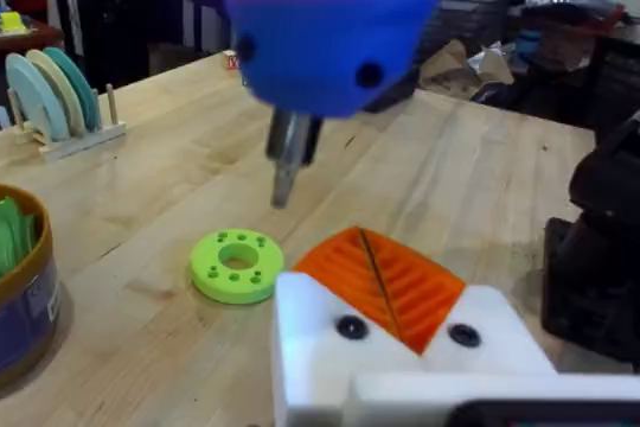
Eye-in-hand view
The photo places the green disc at a depth of 42.1 cm.
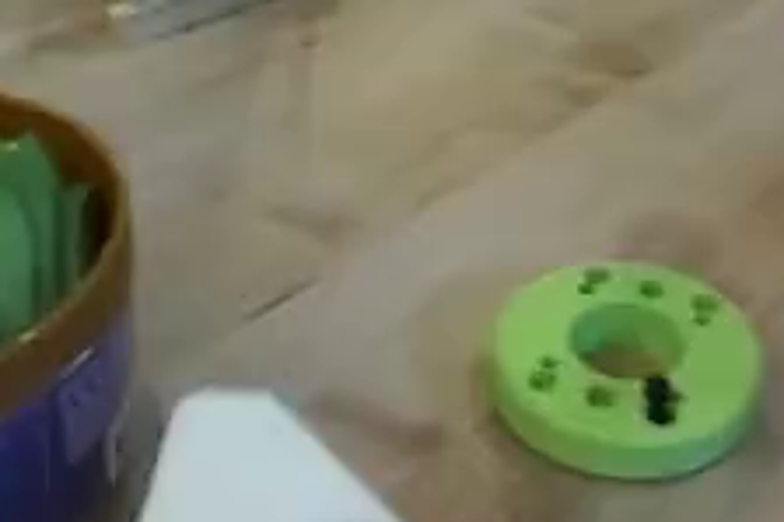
The photo places the green disc at a depth of 42.9 cm.
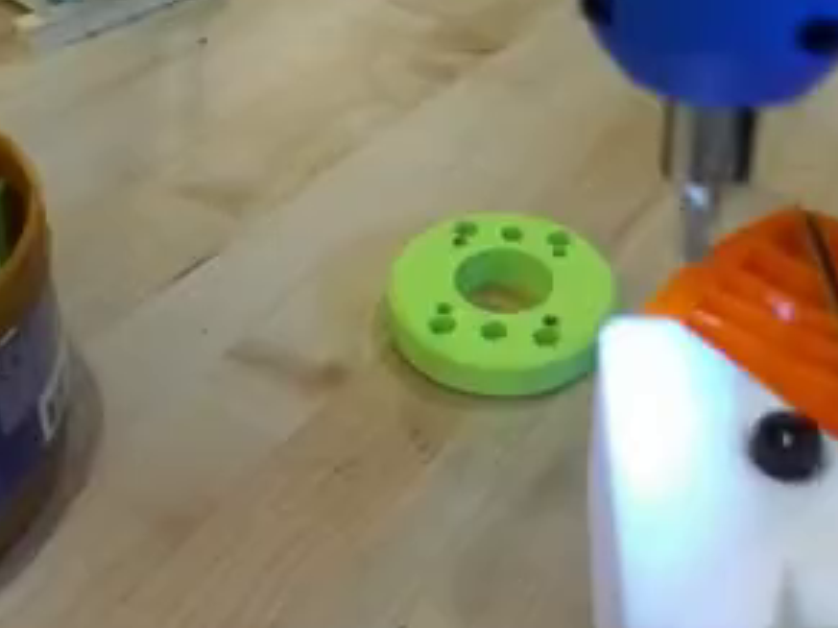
The photo places the white holder at column 61, row 21 at a depth of 55.8 cm.
